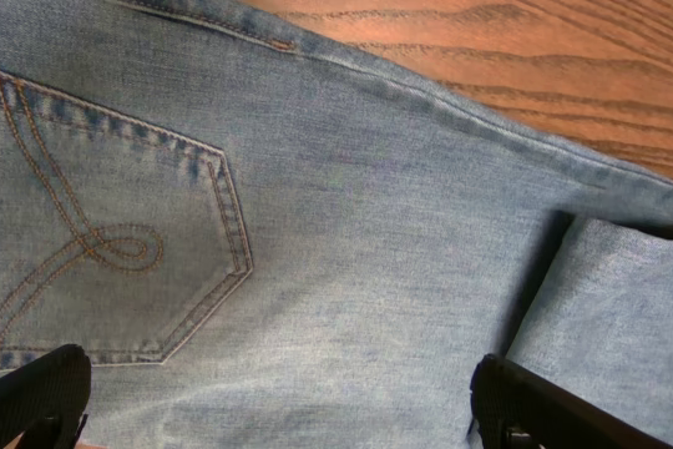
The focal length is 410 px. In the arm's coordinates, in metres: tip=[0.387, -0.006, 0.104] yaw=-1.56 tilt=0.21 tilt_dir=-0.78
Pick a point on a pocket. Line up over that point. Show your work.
Pocket: at (67, 236)
Going straight down, the gripper lands at: (248, 225)
Error right in the picture ~ -0.085 m
Error up in the picture ~ -0.002 m
Picture right, in the arm's axes = (cos(yaw), sin(yaw)) = (cos(-1.56), sin(-1.56)) = (0.011, -1.000)
Picture up, in the arm's axes = (-sin(yaw), cos(yaw)) = (1.000, 0.011)
Move = error right * picture right + error up * picture up = -0.085 * (0.011, -1.000) + (-0.002) * (1.000, 0.011) = (-0.003, 0.085) m
Goal = tip + move = (0.387, -0.006) + (-0.003, 0.085) = (0.384, 0.079) m
Length of the move = sqrt((-0.003)**2 + 0.085**2) = 0.085 m
Already lined up (within 0.02 m)? 0.085 >= 0.02, so no
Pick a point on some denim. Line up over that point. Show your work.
Denim: at (198, 197)
Going straight down, the gripper lands at: (248, 225)
Error right in the picture ~ -0.023 m
Error up in the picture ~ 0.015 m
Picture right, in the arm's axes = (cos(yaw), sin(yaw)) = (cos(-1.56), sin(-1.56)) = (0.011, -1.000)
Picture up, in the arm's axes = (-sin(yaw), cos(yaw)) = (1.000, 0.011)
Move = error right * picture right + error up * picture up = -0.023 * (0.011, -1.000) + 0.015 * (1.000, 0.011) = (0.015, 0.023) m
Goal = tip + move = (0.387, -0.006) + (0.015, 0.023) = (0.402, 0.017) m
Length of the move = sqrt(0.015**2 + 0.023**2) = 0.027 m
Already lined up (within 0.02 m)? 0.027 >= 0.02, so no
